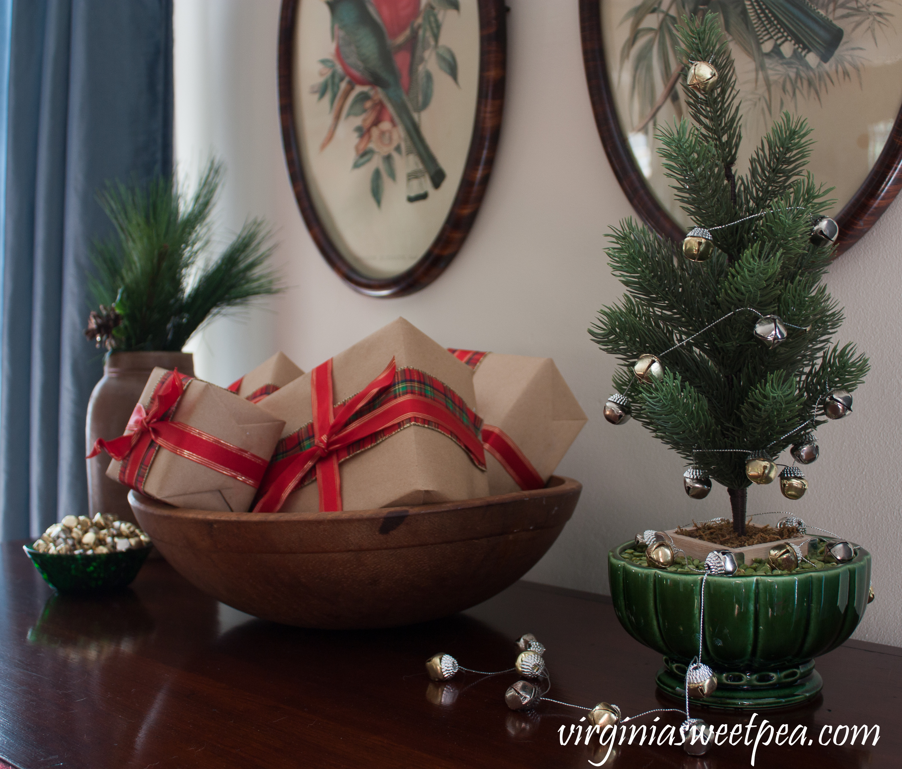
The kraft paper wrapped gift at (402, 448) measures 0.177 metres across.
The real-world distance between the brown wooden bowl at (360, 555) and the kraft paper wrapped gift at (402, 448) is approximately 0.096 metres.
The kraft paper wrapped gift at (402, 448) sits 0.968 metres from the camera.
